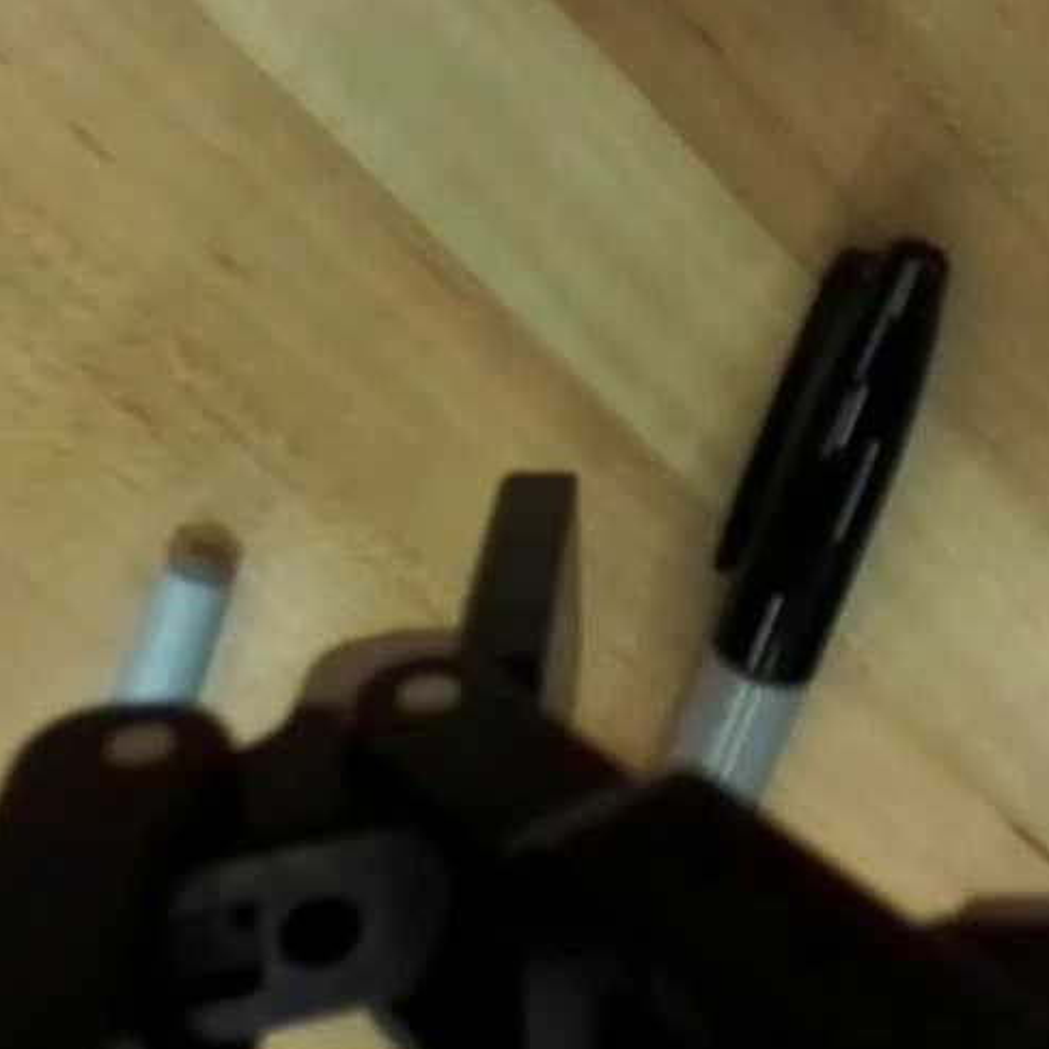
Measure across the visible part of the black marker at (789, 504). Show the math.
Real span ~ 1.6 cm
Edges: (739, 486), (872, 536)
Span in pixels = sqrt((872 - 739)**2 + (536 - 486)**2) = 142 px
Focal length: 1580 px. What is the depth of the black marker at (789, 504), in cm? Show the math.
Depth = focal length * real span / span in pixels = 1580 * 1.6 / 142 = 17.8 cm
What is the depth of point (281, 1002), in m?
0.11
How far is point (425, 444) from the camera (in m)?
0.17
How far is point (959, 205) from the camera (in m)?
0.18
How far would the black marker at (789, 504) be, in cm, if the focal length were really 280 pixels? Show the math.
Depth = focal length * real span / span in pixels = 280 * 1.6 / 142 = 3.2 cm
